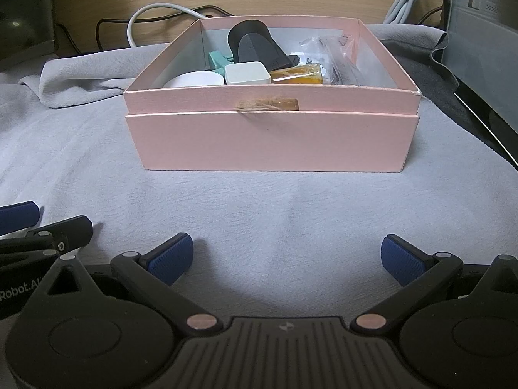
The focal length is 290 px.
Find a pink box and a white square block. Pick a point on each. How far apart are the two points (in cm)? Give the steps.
Pink box: at (270, 140), depth ≈ 18.9 cm
White square block: at (247, 72), depth ≈ 22.7 cm
Gap in the image plane ≈ 6.4 cm
Depth gap = 22.7 - 18.9 = 3.8 cm
Total distance = √(gap in the image plane² + depth gap²) = √(6.4² + 3.8²) = 7.4 cm
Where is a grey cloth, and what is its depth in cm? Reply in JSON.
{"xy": [282, 209], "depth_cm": 18.1}
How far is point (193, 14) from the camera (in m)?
0.38
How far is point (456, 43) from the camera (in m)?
0.29
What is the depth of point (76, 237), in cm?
12.5
